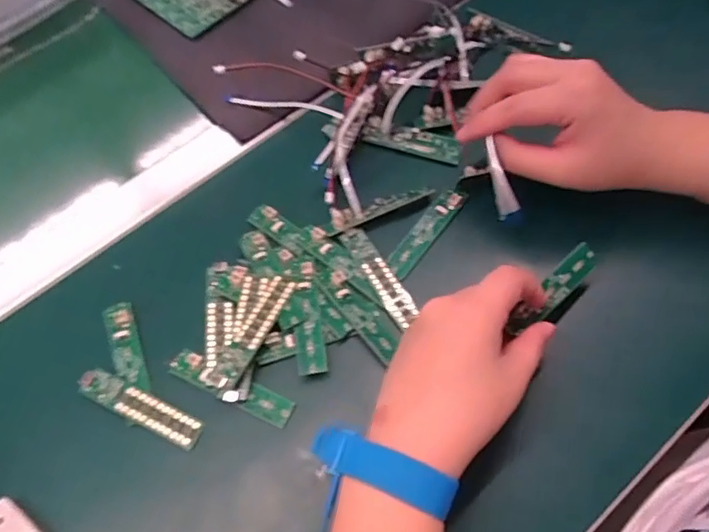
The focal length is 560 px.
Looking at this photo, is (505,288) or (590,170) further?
(590,170)

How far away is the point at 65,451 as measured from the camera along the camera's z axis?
0.353 m

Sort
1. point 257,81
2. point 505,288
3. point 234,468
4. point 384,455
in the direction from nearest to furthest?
point 384,455 → point 505,288 → point 234,468 → point 257,81

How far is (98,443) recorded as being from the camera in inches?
13.83

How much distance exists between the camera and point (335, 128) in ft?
1.456

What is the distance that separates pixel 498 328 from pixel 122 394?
234 millimetres

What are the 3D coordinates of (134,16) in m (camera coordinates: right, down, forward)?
(-0.203, -0.231, 0.523)

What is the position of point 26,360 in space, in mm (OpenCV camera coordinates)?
(-226, 65, 389)

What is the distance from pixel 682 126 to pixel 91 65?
1.798 ft

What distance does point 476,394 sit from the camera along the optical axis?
0.905 ft

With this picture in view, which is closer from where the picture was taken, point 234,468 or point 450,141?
point 234,468

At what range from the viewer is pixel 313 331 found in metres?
0.362

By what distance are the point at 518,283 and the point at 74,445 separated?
0.287m

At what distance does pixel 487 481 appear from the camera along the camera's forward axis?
0.321 metres

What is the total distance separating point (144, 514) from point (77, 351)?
0.422ft

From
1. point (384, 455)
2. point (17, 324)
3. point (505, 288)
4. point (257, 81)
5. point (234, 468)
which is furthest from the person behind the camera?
point (257, 81)

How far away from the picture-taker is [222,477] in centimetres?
33.6

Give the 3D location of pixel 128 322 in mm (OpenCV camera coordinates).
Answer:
(-151, 38, 379)

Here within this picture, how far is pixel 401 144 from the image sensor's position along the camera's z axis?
1.420 feet

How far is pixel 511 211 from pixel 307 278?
0.139 m

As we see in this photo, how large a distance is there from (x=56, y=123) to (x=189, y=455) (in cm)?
41.7

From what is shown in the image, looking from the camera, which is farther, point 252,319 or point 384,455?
point 252,319

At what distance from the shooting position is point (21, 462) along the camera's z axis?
350 mm
